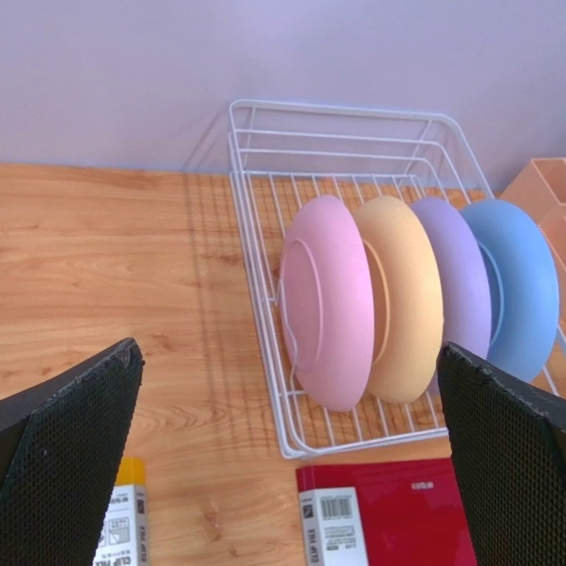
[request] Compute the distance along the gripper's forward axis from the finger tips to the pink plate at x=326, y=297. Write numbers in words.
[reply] six inches
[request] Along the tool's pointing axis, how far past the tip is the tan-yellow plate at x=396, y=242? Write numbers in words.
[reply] eight inches
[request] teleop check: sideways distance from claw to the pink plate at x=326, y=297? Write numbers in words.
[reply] right: one inch
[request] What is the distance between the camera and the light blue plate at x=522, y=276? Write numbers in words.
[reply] seventeen inches
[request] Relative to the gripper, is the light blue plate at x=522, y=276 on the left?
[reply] no
